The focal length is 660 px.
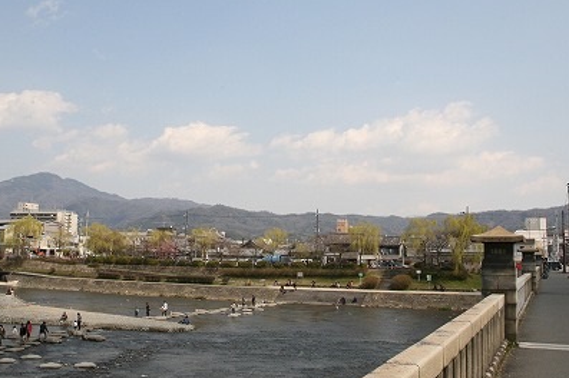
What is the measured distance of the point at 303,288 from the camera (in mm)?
76204

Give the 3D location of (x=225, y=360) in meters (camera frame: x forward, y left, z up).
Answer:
(35.80, 3.16, -9.24)

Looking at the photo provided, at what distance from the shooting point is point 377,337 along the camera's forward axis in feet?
149

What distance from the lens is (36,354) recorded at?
37.7 meters

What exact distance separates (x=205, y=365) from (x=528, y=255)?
17.6m

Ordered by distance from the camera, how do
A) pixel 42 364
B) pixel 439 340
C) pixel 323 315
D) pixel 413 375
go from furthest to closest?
pixel 323 315
pixel 42 364
pixel 439 340
pixel 413 375

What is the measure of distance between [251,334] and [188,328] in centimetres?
580

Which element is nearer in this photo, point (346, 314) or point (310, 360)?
point (310, 360)

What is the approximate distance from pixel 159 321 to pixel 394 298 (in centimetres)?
2616

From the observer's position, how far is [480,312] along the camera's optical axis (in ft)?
30.1

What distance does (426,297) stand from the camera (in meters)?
66.1

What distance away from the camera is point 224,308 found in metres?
67.1

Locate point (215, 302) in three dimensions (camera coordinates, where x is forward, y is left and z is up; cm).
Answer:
(7545, 781, -1298)

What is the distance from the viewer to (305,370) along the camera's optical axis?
107 feet

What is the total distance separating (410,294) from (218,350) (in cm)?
3256

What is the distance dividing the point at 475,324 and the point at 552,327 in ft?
31.3

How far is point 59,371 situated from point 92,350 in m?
7.67

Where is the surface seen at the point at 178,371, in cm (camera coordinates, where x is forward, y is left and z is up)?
(3240, 516, -890)

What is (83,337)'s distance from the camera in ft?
146

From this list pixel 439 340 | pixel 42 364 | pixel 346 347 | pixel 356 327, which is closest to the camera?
pixel 439 340

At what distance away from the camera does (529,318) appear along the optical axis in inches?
731

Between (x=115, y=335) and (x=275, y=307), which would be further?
(x=275, y=307)
